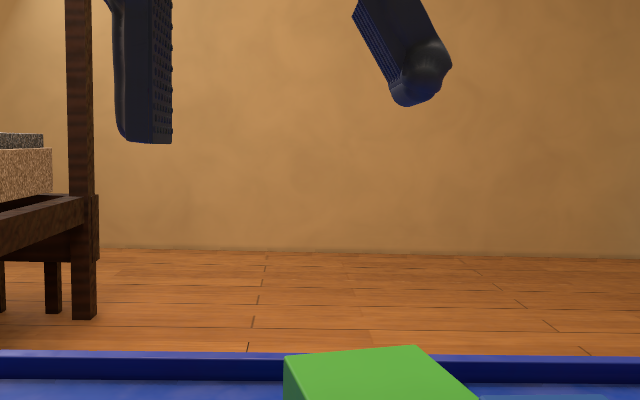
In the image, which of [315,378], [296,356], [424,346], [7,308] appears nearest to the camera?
[315,378]

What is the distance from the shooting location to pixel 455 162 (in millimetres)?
3315

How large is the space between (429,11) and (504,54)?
1.781 ft

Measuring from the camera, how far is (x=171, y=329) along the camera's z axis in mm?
1943

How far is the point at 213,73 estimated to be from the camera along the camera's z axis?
10.428 ft

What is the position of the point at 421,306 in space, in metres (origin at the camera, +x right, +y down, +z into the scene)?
(0.451, 0.473, 2.312)

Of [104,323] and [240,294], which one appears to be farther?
[240,294]

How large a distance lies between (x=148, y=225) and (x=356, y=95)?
5.033 feet

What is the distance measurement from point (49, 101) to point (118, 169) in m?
0.569

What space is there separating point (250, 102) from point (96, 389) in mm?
2907

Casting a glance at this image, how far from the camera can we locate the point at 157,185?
3241 millimetres

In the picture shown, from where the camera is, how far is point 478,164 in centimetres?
332.4

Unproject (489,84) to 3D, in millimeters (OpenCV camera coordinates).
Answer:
(1064, -725, 3268)

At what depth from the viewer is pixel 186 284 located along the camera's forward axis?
253.4 centimetres

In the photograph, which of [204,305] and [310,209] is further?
[310,209]

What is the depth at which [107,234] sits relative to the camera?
3262 millimetres

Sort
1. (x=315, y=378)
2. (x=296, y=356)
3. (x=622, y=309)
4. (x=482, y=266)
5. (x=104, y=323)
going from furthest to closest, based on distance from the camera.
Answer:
(x=482, y=266), (x=622, y=309), (x=104, y=323), (x=296, y=356), (x=315, y=378)

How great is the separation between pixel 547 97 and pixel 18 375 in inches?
134.74

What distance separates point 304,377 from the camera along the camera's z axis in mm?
290

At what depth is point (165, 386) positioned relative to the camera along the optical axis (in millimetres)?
421

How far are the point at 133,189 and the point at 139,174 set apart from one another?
0.102 metres

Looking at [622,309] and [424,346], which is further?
[622,309]

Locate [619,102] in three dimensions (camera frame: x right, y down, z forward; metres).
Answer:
(1.910, -0.622, 3.321)
